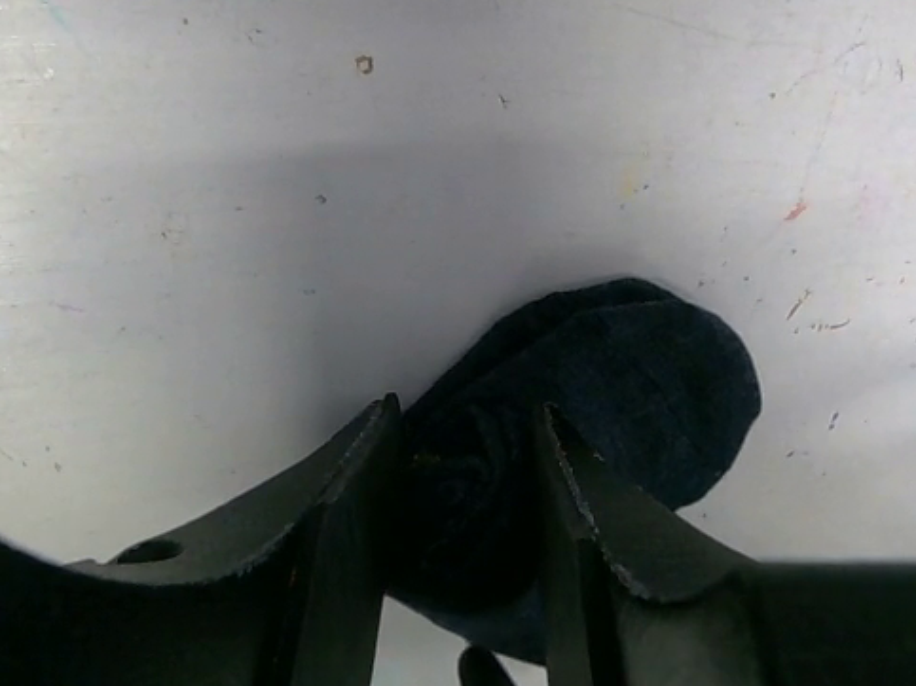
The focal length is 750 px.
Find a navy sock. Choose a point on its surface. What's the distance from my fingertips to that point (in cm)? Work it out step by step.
Where the fingertips would meet: pixel (462, 417), depth ≈ 14.9 cm
Navy sock: pixel (638, 391), depth ≈ 15.9 cm
Ahead = object depth − fingertip depth = 15.9 − 14.9 = 1.0 cm
Right of the fingertips ≈ 3.7 cm
Down from the fingertips ≈ -0.4 cm
Straight-line distance = √(ahead² + right² + down²) = √(1.0² + 3.7² + (-0.4)²) = 3.9 cm
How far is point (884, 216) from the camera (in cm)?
17.9
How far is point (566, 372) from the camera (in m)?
0.151
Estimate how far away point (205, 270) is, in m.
0.122
